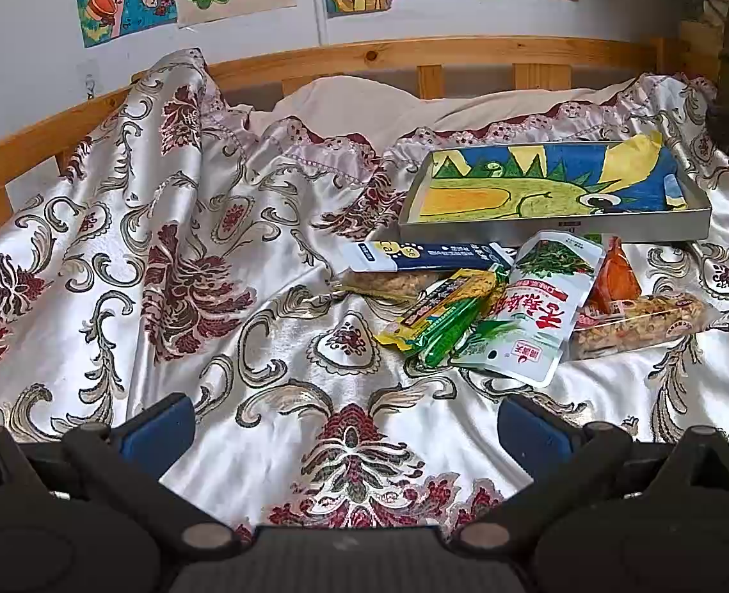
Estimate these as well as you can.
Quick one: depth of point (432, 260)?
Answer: Around 0.430 meters
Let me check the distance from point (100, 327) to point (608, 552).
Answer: Around 0.374 meters
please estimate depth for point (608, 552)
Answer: Around 0.051 meters
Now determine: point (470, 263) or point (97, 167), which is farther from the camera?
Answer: Point (97, 167)
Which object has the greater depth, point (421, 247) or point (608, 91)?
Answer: Point (608, 91)
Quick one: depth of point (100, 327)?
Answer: Around 0.336 meters
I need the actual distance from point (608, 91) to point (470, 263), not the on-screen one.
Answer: Around 0.603 meters
